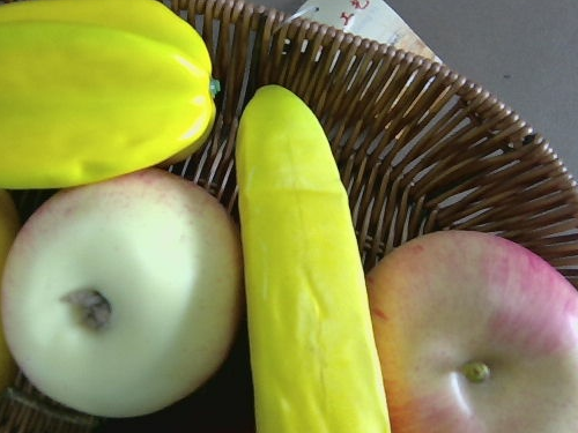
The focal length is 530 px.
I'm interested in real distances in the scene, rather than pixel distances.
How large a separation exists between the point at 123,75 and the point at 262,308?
0.261 ft

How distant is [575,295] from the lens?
16.3 cm

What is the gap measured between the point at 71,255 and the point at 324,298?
0.072 metres

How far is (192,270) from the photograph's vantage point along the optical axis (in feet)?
0.513

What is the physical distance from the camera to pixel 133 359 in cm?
15.2

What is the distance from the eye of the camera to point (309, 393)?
0.137 metres

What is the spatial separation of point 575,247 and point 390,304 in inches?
3.19

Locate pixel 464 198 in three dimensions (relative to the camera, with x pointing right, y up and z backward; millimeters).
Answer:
(70, 8, -217)

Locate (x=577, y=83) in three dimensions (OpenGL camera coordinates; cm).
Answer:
(12.7, 5.9, -23.7)

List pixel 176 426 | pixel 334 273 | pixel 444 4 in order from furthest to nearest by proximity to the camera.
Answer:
1. pixel 444 4
2. pixel 176 426
3. pixel 334 273

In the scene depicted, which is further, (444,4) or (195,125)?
(444,4)

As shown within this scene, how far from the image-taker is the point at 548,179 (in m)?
0.194

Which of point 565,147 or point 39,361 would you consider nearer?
point 39,361

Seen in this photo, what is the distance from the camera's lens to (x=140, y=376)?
153 mm

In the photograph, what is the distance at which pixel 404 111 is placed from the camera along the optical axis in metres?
0.202

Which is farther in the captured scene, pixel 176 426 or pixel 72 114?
pixel 176 426

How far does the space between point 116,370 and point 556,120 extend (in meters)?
0.206

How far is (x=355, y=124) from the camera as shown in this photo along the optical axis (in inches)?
8.36

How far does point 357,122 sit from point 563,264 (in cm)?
9.2

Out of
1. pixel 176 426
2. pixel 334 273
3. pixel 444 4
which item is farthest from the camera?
pixel 444 4

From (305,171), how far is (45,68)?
82mm

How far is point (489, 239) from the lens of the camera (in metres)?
0.172

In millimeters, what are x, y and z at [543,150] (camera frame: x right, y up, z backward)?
(90, 23, -190)
